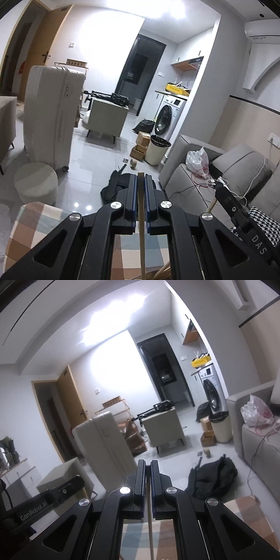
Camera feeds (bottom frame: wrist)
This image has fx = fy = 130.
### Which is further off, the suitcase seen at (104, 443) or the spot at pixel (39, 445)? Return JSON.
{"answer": "spot at pixel (39, 445)"}

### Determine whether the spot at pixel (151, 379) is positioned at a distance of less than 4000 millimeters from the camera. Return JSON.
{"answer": true}

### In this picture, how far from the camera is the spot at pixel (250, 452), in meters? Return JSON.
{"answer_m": 0.604}

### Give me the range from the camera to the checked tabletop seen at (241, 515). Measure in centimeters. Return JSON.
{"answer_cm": 21.2}

